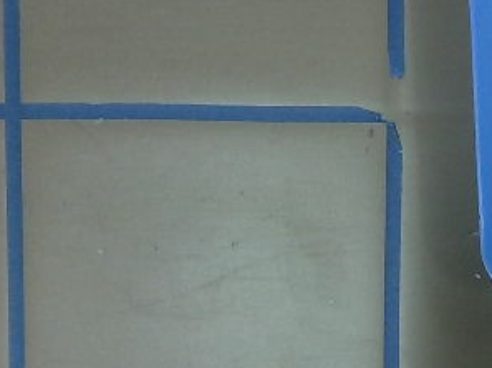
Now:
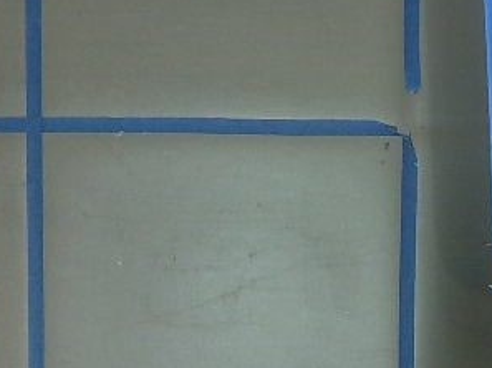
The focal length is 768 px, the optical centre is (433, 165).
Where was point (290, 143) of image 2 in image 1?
[273, 129]
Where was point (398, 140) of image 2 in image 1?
[382, 126]
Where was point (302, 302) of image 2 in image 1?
[285, 292]
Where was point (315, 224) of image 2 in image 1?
[298, 212]
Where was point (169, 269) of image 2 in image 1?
[150, 258]
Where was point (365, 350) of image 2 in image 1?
[349, 341]
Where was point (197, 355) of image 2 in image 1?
[179, 345]
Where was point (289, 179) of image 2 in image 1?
[271, 167]
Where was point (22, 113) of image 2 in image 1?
[0, 99]
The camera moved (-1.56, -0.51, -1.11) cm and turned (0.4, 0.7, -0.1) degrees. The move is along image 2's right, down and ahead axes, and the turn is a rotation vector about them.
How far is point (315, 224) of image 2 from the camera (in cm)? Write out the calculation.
Match in image 1: (298, 212)
Lens distortion: small
With the camera's turn undone = (298, 212) rotated by (-0.4, -0.7, 0.1) degrees = (288, 217)
Parallax in x = 288 - 315 = -27 px
Pixels from centre = 288 - 433 = -145 px
Depth = (focal length * move right - pixels from centre * move ahead) / parallax = (768 * (-1.56) - (-145) * (-1.11)) / (-27) = (-1198.08 - 160.95) / (-27) = -1359.03 / (-27) = 50.3 cm
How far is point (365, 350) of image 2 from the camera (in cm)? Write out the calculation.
Match in image 1: (349, 341)
Lens distortion: small
With the camera's turn undone = (349, 341) rotated by (-0.4, -0.7, 0.1) degrees = (339, 347)
Parallax in x = 339 - 365 = -26 px
Pixels from centre = 339 - 433 = -94 px
Depth = (focal length * move right - pixels from centre * move ahead) / parallax = (768 * (-1.56) - (-94) * (-1.11)) / (-26) = (-1198.08 - 104.34) / (-26) = -1302.42 / (-26) = 50.1 cm
